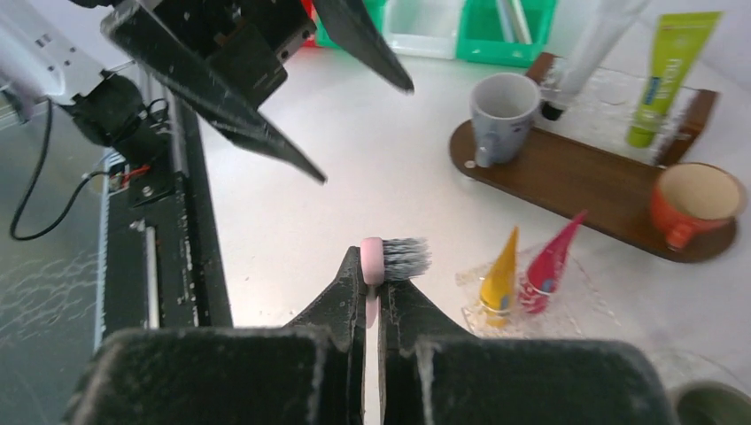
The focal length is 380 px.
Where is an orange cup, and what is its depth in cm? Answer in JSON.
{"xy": [697, 194], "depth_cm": 34.4}
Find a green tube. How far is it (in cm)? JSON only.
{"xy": [684, 28], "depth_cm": 35.1}
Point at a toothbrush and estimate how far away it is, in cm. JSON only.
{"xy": [395, 258], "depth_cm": 10.7}
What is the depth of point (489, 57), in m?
0.567
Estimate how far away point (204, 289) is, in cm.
47.7
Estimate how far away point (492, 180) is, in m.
0.449
